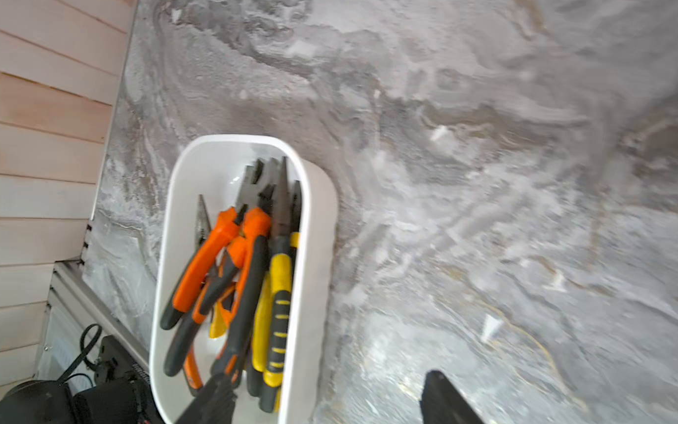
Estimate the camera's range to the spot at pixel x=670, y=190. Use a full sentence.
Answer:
The z-distance from the camera to the spot at pixel x=670, y=190 is 7.3 inches.
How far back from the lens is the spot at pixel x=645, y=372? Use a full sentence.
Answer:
From where the picture was taken, the spot at pixel x=645, y=372 is about 7.4 inches away.
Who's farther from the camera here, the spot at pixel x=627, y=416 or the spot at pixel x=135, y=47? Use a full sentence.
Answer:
As for the spot at pixel x=627, y=416 and the spot at pixel x=135, y=47, the farther away is the spot at pixel x=135, y=47.
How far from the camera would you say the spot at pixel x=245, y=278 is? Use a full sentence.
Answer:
From the viewpoint of this photo, the spot at pixel x=245, y=278 is 10.2 inches away.
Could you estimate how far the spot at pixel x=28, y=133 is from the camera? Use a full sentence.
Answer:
The camera is separated from the spot at pixel x=28, y=133 by 19.0 inches.
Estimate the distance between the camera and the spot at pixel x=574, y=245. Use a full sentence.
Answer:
The spot at pixel x=574, y=245 appears at a camera distance of 8.1 inches.
